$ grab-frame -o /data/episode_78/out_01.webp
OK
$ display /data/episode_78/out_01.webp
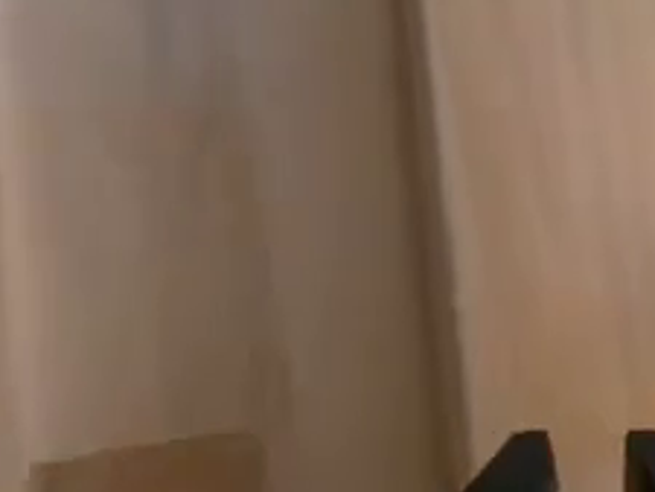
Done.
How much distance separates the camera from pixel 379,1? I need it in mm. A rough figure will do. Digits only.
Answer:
196
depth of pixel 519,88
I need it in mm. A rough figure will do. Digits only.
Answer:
147
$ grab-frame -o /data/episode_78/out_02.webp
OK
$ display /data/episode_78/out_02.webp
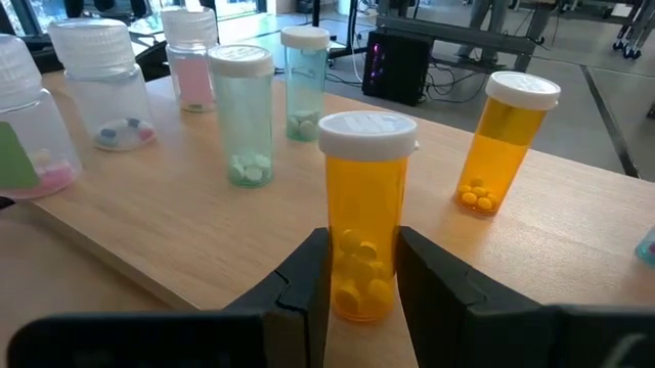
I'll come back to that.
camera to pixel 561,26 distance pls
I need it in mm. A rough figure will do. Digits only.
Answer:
4766
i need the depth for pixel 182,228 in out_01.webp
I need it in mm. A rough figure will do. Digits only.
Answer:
181
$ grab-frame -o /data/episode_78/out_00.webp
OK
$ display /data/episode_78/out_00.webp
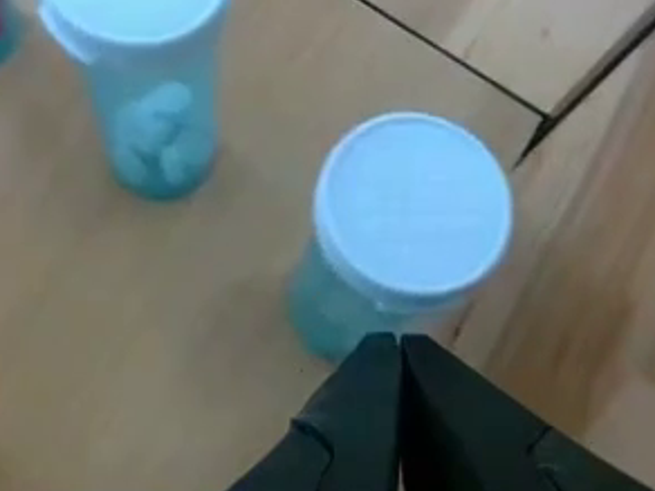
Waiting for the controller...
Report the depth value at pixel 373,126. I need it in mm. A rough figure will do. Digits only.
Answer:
96
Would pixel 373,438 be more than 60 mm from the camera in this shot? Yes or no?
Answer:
yes
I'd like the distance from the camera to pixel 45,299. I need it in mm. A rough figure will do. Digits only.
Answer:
142
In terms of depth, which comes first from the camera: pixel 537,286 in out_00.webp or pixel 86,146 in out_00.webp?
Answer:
pixel 86,146 in out_00.webp
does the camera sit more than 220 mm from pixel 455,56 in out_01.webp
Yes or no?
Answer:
no
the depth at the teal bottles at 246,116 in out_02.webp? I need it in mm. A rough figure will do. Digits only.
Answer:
144
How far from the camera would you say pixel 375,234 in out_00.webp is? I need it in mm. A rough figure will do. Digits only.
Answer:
92
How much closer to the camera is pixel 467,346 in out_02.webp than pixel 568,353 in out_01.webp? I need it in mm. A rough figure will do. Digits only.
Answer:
81
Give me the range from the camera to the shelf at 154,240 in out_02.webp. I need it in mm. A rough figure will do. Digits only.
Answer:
131
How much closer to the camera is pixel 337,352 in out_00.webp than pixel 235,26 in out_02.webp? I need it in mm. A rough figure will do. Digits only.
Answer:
3627
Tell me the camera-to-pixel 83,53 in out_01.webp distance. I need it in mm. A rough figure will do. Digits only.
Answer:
184
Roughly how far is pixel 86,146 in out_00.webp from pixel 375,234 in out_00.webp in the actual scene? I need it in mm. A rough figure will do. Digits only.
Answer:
85
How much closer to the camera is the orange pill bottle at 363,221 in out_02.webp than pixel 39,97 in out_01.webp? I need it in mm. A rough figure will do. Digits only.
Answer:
90
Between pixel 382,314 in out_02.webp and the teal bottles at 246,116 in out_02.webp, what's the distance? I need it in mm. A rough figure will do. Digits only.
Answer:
97
